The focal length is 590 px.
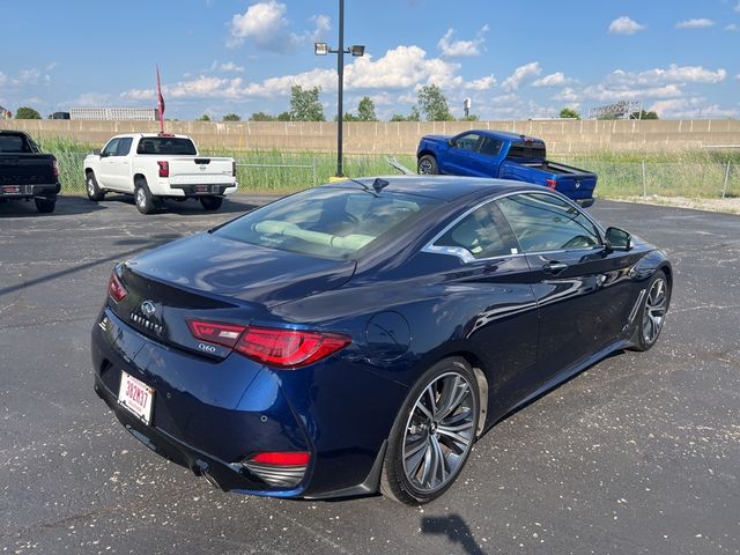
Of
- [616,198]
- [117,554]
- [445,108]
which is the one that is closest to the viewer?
[117,554]

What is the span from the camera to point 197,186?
12.9 m

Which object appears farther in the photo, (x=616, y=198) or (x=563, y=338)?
(x=616, y=198)

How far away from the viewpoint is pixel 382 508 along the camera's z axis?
2803 millimetres

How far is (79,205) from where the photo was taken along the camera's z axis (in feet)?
49.2

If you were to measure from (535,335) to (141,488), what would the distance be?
7.35 ft

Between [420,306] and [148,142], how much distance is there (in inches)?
500

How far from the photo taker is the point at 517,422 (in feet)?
12.2

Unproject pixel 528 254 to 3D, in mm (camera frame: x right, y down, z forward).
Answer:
(936, -133, 3475)

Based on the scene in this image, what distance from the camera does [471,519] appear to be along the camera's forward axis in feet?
9.00

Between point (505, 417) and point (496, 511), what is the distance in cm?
98

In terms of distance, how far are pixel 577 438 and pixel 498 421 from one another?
469 mm

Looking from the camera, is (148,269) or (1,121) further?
(1,121)

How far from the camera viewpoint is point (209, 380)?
2.33 metres

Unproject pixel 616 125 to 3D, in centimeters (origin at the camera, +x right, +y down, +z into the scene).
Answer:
(1714, -1056, 4097)

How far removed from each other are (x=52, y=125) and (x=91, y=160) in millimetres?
33682

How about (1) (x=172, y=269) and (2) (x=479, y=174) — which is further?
(2) (x=479, y=174)

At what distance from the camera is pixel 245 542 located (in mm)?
2521

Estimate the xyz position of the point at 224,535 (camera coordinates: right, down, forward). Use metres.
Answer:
(-0.63, 1.12, 2.57)

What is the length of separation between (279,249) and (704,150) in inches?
1182

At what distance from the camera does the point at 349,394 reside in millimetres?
2393

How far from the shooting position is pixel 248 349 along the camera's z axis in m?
2.29

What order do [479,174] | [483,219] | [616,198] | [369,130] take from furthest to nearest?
[369,130]
[616,198]
[479,174]
[483,219]
